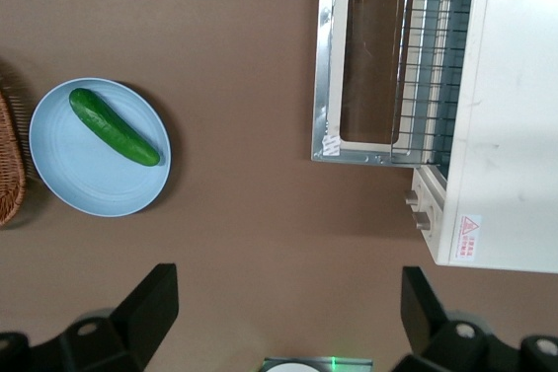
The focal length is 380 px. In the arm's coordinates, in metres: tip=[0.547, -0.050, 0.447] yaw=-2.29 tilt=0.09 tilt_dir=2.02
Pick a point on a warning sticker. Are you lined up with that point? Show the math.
Warning sticker: at (466, 236)
Where the gripper would land: (324, 112)
Error right in the picture ≈ 0.156 m
Error up in the picture ≈ -0.110 m
Picture right, in the arm's axes = (cos(yaw), sin(yaw)) = (cos(-2.29), sin(-2.29)) = (-0.659, -0.752)
Picture up, in the arm's axes = (-sin(yaw), cos(yaw)) = (0.752, -0.659)
Move = error right × picture right + error up × picture up = 0.156 × (-0.659, -0.752) + (-0.110) × (0.752, -0.659) = (-0.186, -0.045) m
Goal = tip + move = (0.547, -0.050) + (-0.186, -0.045) = (0.361, -0.095) m
Length of the move = √((-0.186)² + (-0.045)²) = 0.191 m
Lined up (within 0.02 m)? 0.191 ≥ 0.02, so no
